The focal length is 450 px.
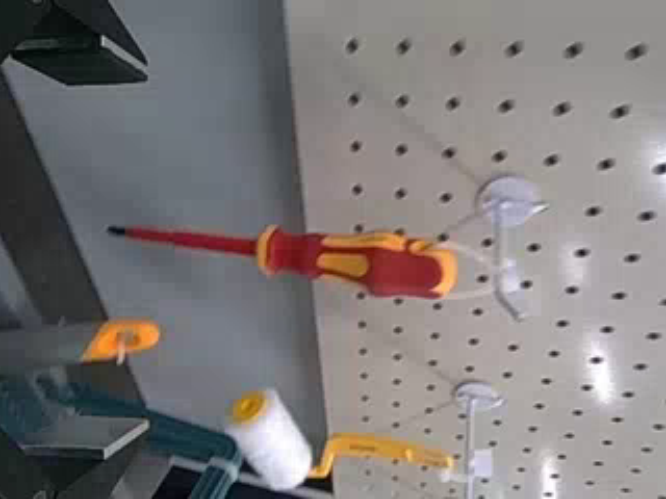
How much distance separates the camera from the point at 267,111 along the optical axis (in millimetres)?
320

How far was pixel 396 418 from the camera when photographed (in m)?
0.40

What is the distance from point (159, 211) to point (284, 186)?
0.13m

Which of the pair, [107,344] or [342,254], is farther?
[107,344]

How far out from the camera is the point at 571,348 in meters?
0.31

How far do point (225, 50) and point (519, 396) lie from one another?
13.13 inches

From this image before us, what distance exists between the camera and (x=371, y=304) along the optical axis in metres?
0.34

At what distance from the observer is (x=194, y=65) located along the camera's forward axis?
320 millimetres

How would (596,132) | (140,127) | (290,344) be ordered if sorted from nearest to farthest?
(596,132) < (140,127) < (290,344)

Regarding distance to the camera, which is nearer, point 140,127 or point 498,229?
point 498,229

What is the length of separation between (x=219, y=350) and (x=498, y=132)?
1.170ft

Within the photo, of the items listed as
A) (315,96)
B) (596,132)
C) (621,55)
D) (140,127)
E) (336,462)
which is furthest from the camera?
(336,462)

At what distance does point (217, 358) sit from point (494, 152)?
360 mm

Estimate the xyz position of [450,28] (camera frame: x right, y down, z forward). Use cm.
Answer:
(6.1, -11.5, 23.1)

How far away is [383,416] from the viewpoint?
0.41 metres

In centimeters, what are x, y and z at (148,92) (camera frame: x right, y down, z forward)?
(-13.4, -11.5, 34.3)

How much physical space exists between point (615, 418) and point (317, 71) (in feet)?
1.09

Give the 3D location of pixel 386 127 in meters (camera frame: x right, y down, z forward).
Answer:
(0.032, -0.073, 0.269)

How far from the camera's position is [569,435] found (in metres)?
0.35

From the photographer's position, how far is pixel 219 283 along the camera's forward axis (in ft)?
1.40

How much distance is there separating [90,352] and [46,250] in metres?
0.24

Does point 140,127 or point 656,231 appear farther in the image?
point 140,127

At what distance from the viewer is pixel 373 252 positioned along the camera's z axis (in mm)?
211
